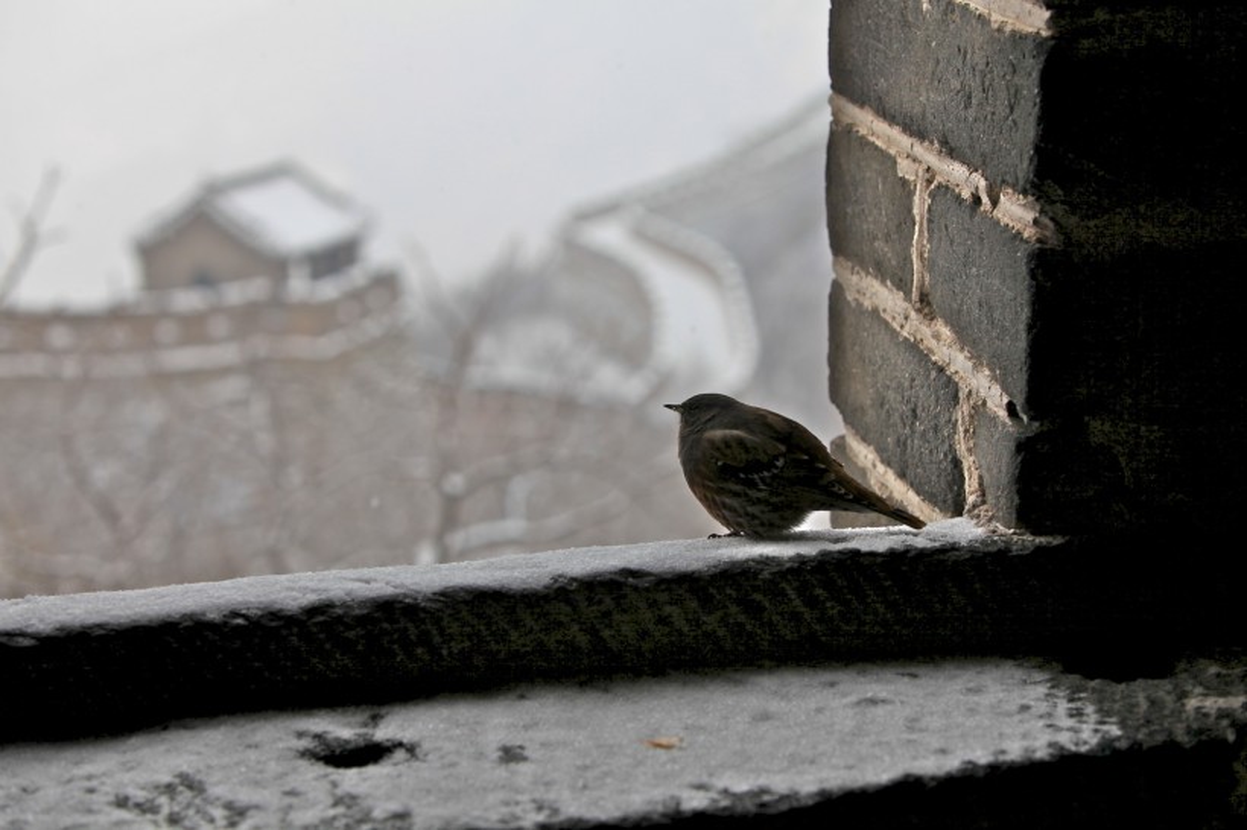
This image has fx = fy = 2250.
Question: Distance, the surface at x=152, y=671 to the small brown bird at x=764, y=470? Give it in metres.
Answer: 0.382

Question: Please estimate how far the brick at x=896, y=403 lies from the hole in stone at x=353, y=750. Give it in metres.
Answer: 0.399

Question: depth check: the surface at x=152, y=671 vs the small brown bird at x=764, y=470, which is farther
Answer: small brown bird at x=764, y=470

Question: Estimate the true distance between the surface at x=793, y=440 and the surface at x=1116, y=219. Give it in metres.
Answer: 0.275

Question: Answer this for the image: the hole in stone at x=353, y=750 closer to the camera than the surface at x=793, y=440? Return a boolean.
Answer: true

